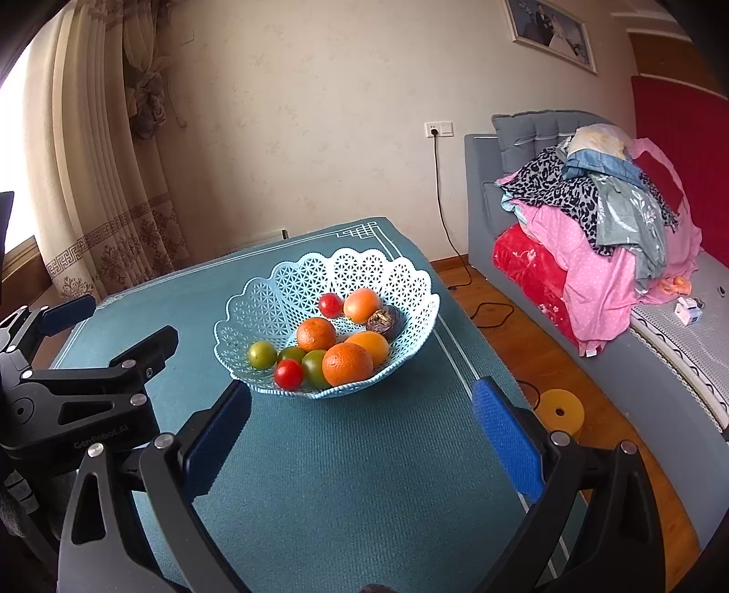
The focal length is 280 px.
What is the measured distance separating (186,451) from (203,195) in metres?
1.590

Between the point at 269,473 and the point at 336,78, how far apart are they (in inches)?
62.86

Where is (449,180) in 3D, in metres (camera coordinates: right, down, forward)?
(0.533, -0.731, 1.534)

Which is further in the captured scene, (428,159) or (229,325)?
(428,159)

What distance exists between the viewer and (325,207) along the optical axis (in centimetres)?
148.0

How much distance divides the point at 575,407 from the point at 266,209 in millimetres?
1676

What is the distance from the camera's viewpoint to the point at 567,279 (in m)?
0.919

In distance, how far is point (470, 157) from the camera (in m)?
1.414

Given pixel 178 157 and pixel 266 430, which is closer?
pixel 266 430

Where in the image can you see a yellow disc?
(559,411)

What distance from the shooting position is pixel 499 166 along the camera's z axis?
1380mm

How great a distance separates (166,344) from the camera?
0.133m

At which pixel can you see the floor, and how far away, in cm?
[497,319], 135.2 cm

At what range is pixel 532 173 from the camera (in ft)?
3.900

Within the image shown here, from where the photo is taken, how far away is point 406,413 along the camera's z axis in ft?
0.715

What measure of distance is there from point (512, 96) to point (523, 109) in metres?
0.135

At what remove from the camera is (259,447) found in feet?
0.670

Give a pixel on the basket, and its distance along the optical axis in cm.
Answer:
(255, 301), 31.0 cm

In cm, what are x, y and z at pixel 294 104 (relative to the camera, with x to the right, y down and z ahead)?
(-34.7, -101.0, 115.4)

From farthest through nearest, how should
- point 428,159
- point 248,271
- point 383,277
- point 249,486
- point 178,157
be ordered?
point 428,159 → point 178,157 → point 248,271 → point 383,277 → point 249,486
